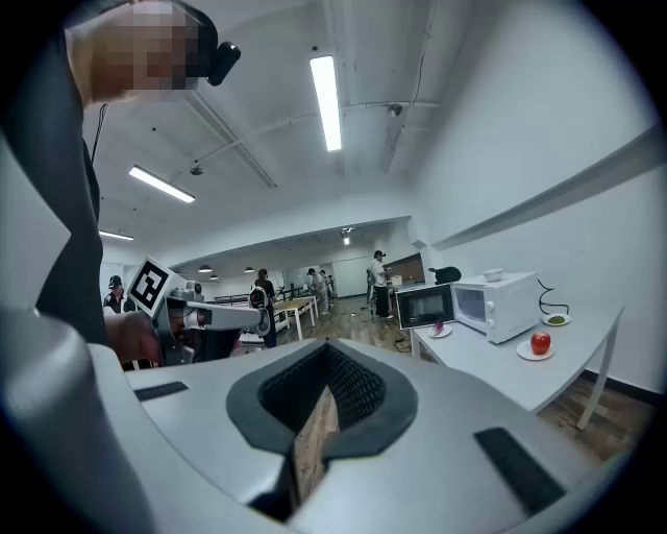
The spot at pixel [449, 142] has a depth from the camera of 1.47 m.
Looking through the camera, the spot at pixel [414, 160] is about 2.53 m away.
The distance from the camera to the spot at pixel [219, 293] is 4.66 m.
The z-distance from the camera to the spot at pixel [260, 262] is 4.92 m.
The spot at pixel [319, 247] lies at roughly 5.11 m from the camera.
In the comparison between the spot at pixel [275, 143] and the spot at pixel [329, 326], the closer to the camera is the spot at pixel [275, 143].
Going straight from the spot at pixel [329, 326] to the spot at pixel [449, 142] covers 4.29 m.
